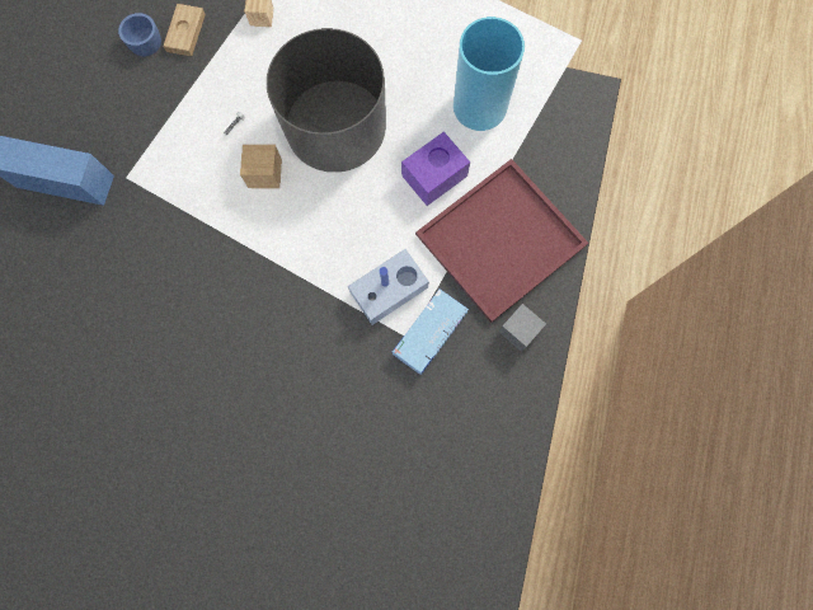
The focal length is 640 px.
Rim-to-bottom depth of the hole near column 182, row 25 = 0.005 m
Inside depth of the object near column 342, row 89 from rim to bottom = 0.097 m
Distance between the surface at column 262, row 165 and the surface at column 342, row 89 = 0.151 m
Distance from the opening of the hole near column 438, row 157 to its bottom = 0.006 m
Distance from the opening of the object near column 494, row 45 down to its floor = 0.113 m
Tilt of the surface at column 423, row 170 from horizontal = 1°
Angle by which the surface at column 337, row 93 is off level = 0°
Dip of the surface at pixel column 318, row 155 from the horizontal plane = 88°
